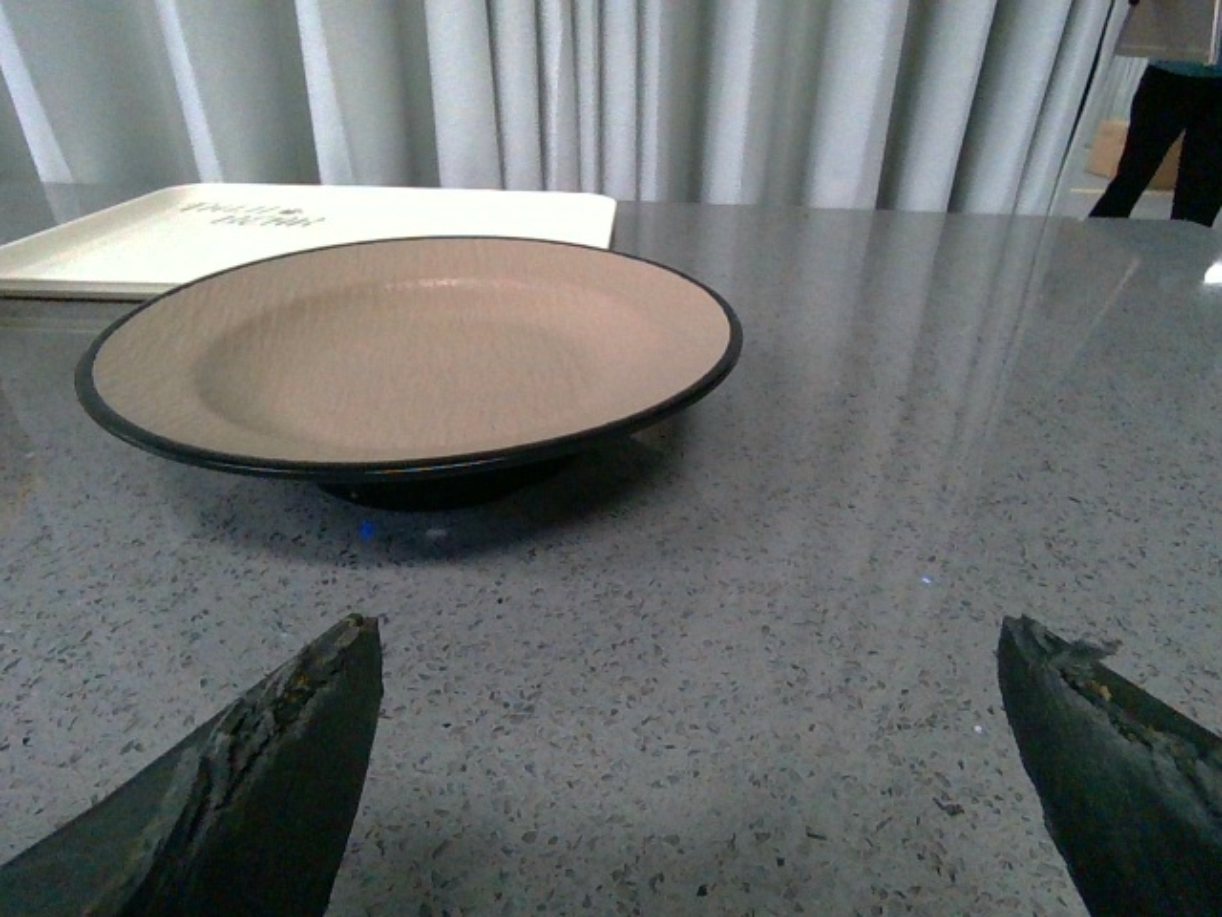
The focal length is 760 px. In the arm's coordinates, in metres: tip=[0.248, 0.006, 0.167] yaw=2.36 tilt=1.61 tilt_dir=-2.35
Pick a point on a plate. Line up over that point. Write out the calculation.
Plate: at (401, 358)
Spot straight below the gripper: below the image
Offset right in the image ≈ -0.096 m
Offset up in the image ≈ 0.219 m
Image right, in the arm's axes = (cos(yaw), sin(yaw)) = (cos(2.36), sin(2.36)) = (-0.710, 0.704)
Image up, in the arm's axes = (-sin(yaw), cos(yaw)) = (-0.704, -0.710)
Move = offset right · image right + offset up · image up = -0.096 · (-0.710, 0.704) + 0.219 · (-0.704, -0.710) = (-0.086, -0.223) m
New position = tip + move = (0.248, 0.006) + (-0.086, -0.223) = (0.162, -0.217) m
Length of the move = √((-0.086)² + (-0.223)²) = 0.239 m
Lined up to begin with (within 0.02 m)? 0.239 ≥ 0.02, so no
